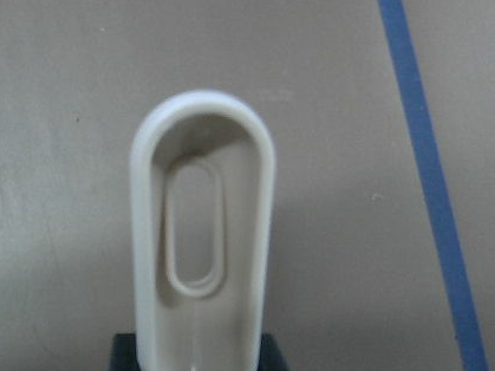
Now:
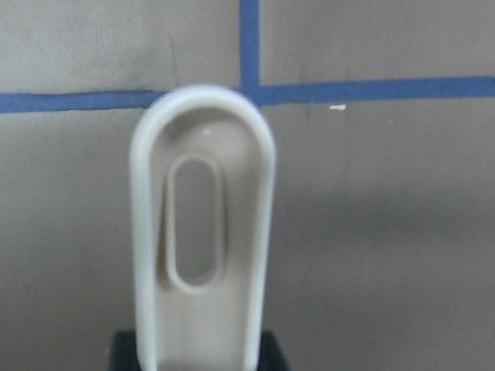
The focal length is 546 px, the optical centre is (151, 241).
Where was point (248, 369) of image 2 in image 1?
moved
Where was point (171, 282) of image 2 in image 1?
moved
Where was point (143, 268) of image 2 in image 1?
moved
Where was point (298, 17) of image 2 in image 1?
out of view
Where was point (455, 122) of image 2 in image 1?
out of view
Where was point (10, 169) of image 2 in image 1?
out of view
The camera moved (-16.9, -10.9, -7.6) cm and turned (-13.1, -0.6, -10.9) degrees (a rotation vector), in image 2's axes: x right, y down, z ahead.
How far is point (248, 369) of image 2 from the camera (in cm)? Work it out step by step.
Same point in image 1: it moved, so can't triangulate
Depth ≈ 14.8 cm
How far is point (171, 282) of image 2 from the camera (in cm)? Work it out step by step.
Same point in image 1: it moved, so can't triangulate
Depth ≈ 15.7 cm
